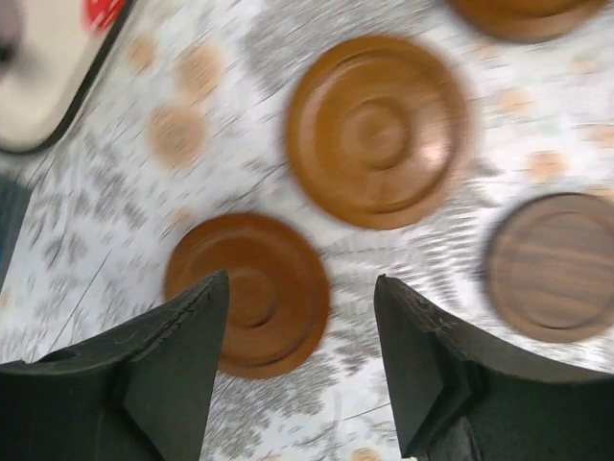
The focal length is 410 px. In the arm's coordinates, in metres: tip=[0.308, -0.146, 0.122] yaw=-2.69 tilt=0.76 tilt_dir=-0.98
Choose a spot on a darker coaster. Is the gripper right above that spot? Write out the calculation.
Darker coaster: at (563, 274)
Spot straight below the gripper: (325, 244)
Error right in the picture: about 0.141 m
Error up in the picture: about -0.014 m
Picture right, in the arm's axes = (cos(yaw), sin(yaw)) = (cos(-2.69), sin(-2.69)) = (-0.900, -0.436)
Picture up, in the arm's axes = (-sin(yaw), cos(yaw)) = (0.436, -0.900)
Move = error right * picture right + error up * picture up = 0.141 * (-0.900, -0.436) + (-0.014) * (0.436, -0.900) = (-0.133, -0.049) m
Target = tip + move = (0.308, -0.146) + (-0.133, -0.049) = (0.175, -0.195) m
Distance to move = sqrt((-0.133)^2 + (-0.049)^2) = 0.142 m
Lined up (within 0.02 m)? 0.142 >= 0.02, so no
